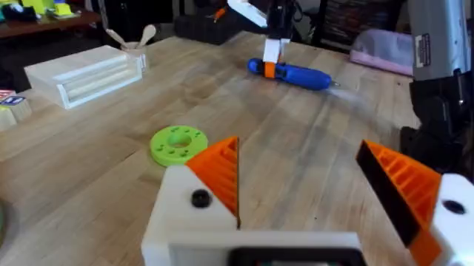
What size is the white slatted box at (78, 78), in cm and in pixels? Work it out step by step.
Real size: about 23.5 cm
Endpoints: (37, 90), (145, 61)
Size in pixels = sqrt((145 - 37)^2 + (90 - 61)^2) = 112 px
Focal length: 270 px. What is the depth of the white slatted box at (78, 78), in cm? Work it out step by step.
Distance from the camera = focal length * real size / size in pixels = 270 * 23.5 / 112 = 56.7 cm
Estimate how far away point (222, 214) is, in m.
0.104
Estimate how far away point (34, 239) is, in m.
0.305
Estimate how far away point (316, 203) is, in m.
0.379
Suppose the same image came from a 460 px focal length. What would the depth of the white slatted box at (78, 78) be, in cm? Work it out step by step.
Distance from the camera = focal length * real size / size in pixels = 460 * 23.5 / 112 = 96.5 cm
